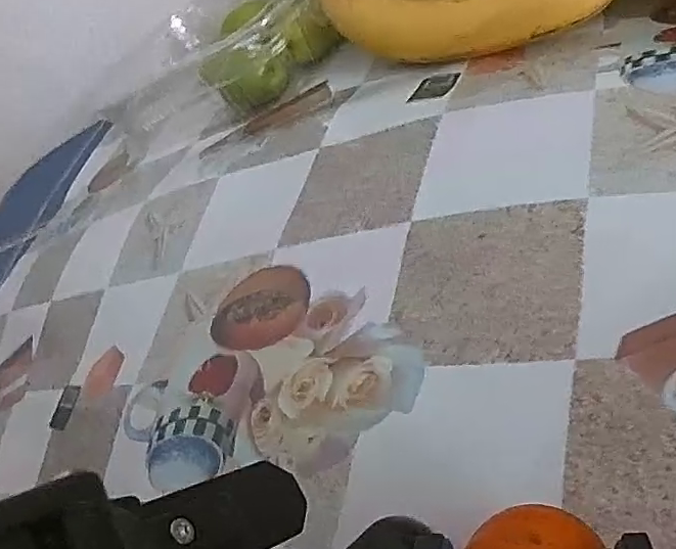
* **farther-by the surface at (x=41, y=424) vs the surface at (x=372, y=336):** 10.4 centimetres
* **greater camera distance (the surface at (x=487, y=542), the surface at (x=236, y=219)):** The surface at (x=236, y=219)
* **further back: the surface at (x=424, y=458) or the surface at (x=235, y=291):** The surface at (x=235, y=291)
